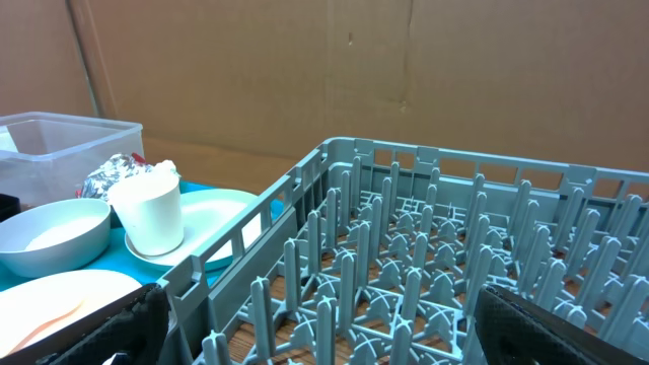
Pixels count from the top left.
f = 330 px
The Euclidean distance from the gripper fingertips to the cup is three hundred thirty-four millimetres.
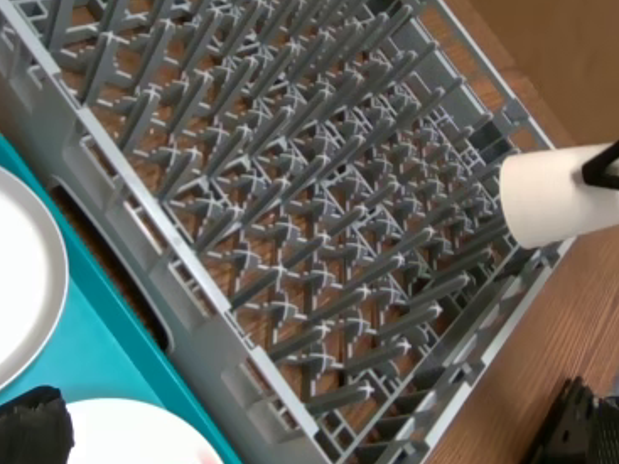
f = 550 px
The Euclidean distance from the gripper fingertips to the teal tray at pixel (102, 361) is three hundred thirty-eight millimetres.
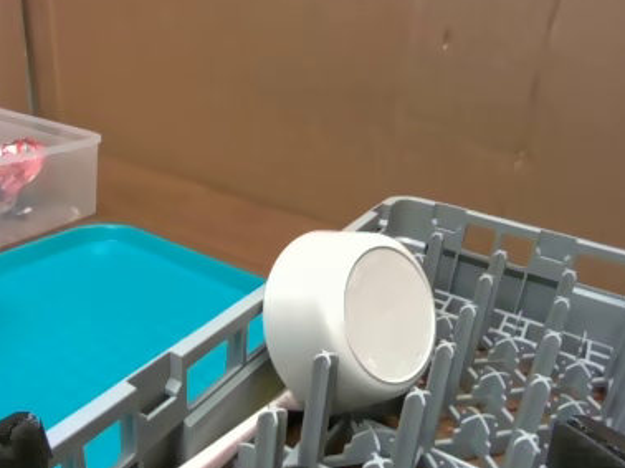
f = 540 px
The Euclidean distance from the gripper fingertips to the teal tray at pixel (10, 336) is three hundred ninety-nine millimetres.
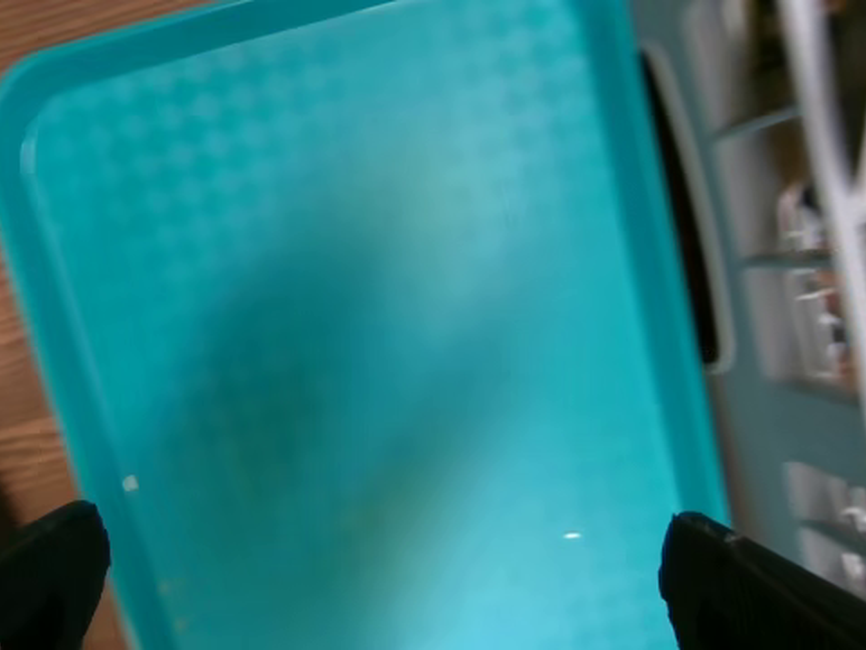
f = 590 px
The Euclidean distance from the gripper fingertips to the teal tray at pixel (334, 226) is two hundred six millimetres.
